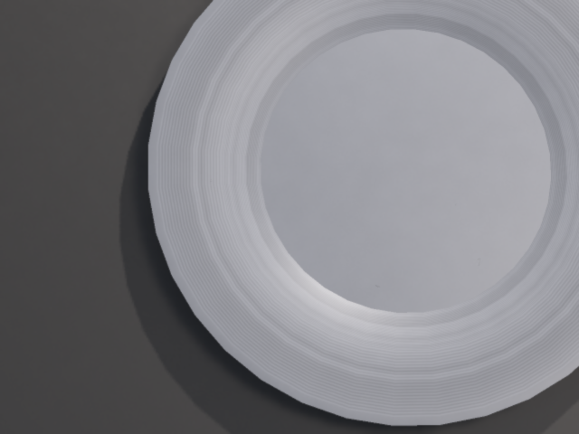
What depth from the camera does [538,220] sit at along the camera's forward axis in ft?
1.61

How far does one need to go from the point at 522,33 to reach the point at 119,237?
0.17m

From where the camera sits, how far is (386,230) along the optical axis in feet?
1.61

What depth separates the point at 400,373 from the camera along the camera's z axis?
0.47m

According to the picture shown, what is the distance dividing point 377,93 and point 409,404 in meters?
0.12

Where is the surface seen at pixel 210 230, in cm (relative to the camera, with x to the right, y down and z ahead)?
(-3.0, 0.5, 48.3)

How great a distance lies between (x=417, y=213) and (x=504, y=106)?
5.5cm

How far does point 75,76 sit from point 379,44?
0.12 meters

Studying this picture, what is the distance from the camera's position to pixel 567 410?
48.2 cm

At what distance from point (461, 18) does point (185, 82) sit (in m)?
0.11

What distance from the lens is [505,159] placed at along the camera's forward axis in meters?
0.49

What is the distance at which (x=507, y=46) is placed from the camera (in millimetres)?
500

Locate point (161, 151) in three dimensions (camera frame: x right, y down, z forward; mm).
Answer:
(-49, -25, 485)

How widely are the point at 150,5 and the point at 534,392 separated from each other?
21.2cm

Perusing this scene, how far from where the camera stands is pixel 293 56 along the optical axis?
0.50m

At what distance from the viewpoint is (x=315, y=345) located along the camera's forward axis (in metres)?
0.47

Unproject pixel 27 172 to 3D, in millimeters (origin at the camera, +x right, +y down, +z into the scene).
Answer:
(-102, -17, 499)

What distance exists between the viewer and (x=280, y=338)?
18.70 inches

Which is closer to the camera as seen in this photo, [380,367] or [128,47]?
[380,367]
